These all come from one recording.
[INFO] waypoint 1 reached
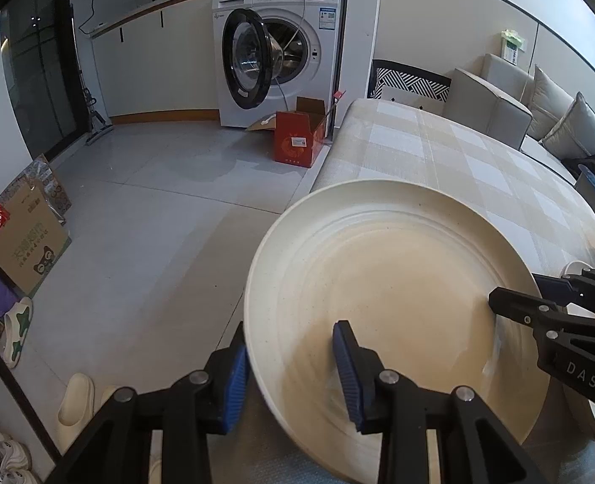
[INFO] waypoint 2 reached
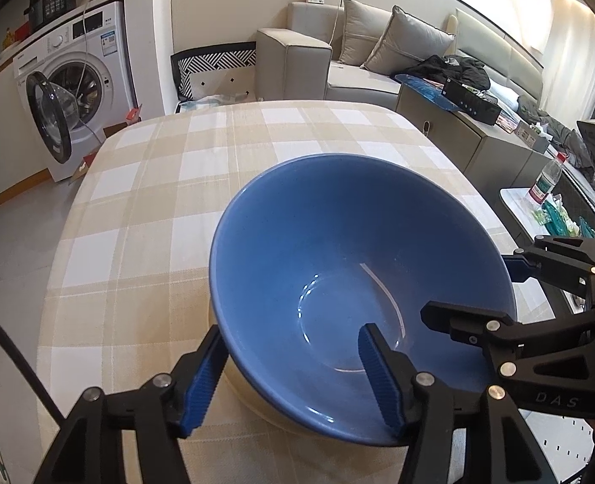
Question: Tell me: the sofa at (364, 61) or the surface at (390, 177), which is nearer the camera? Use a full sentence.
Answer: Between the surface at (390, 177) and the sofa at (364, 61), the nearer to the camera turns out to be the surface at (390, 177).

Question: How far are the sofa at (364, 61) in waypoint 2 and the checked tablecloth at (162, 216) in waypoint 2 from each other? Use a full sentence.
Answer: Between the sofa at (364, 61) in waypoint 2 and the checked tablecloth at (162, 216) in waypoint 2, the distance is 59.5 inches.

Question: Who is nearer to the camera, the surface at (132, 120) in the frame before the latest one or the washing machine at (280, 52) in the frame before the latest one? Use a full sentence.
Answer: For the surface at (132, 120) in the frame before the latest one versus the washing machine at (280, 52) in the frame before the latest one, closer to the camera is the washing machine at (280, 52) in the frame before the latest one.

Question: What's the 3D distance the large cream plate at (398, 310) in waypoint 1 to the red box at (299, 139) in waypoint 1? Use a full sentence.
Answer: The distance from the large cream plate at (398, 310) in waypoint 1 to the red box at (299, 139) in waypoint 1 is 37.7 inches.

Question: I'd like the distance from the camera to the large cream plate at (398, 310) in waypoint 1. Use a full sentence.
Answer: The camera is separated from the large cream plate at (398, 310) in waypoint 1 by 5.5 inches.

